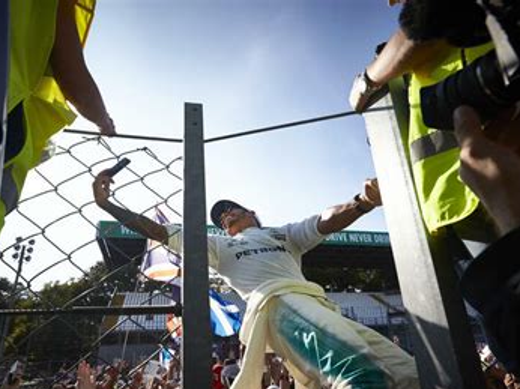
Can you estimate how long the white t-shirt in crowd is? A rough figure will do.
Roughly 0.6 m.
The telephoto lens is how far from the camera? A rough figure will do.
Close to 0.8 m.
